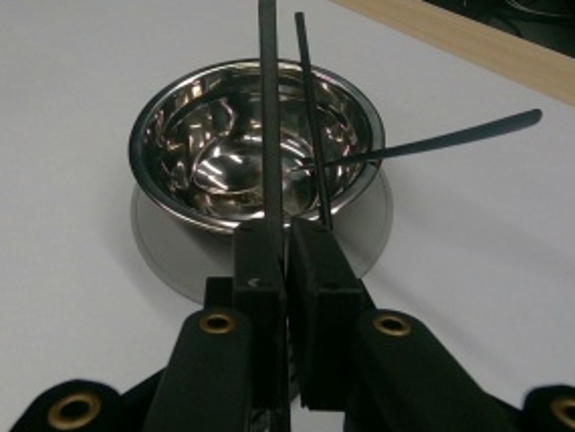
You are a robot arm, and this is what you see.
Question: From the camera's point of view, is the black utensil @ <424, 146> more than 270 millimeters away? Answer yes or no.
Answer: No.

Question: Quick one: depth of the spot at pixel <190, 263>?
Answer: 240 millimeters.

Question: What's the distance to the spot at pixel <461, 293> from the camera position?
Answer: 242 millimeters.

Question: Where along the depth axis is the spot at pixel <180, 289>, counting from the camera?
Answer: 231 millimeters.

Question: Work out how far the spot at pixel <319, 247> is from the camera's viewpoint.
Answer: 90 millimeters.

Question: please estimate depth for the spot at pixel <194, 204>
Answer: 251 millimeters.

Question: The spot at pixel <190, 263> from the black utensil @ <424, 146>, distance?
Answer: 134 millimeters.

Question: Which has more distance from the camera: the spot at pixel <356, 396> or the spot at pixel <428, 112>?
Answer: The spot at pixel <428, 112>.

